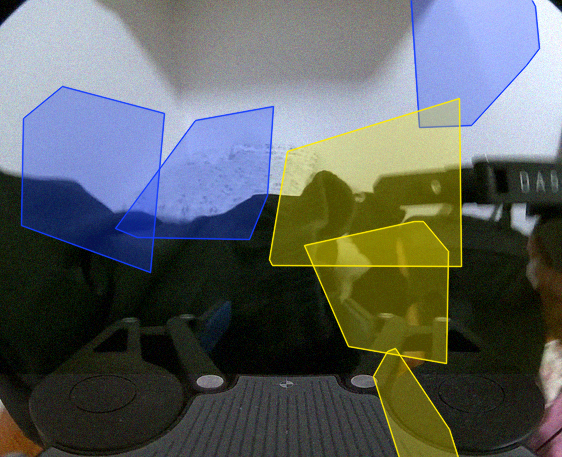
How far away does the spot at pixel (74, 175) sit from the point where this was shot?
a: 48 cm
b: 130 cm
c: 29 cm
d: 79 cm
c
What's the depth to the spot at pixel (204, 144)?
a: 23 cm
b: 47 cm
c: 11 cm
b
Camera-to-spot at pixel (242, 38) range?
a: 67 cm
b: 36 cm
b
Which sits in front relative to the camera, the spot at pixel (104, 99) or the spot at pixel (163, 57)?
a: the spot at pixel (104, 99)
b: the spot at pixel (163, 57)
a
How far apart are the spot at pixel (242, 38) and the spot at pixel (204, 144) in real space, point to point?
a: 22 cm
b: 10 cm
a
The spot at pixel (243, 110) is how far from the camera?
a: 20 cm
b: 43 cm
b
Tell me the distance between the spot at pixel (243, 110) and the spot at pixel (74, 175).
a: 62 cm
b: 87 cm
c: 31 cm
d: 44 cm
c
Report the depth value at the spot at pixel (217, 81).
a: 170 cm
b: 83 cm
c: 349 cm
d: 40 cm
d
